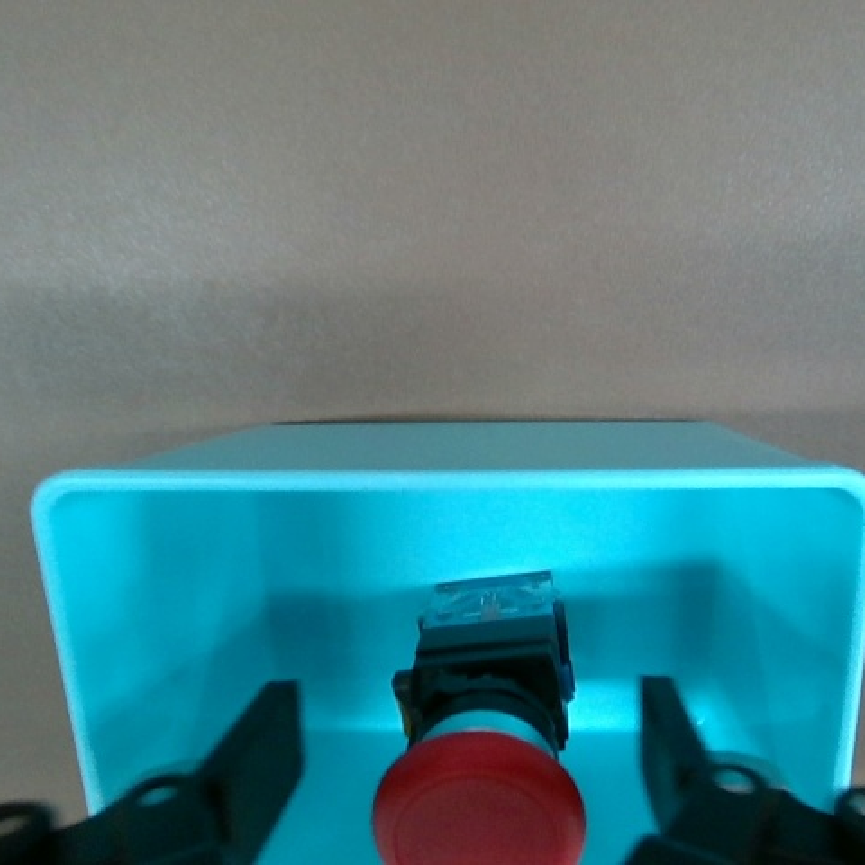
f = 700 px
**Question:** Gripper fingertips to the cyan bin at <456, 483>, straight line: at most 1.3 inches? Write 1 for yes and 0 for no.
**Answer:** 0

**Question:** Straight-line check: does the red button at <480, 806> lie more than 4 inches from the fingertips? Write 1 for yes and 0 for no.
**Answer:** 0

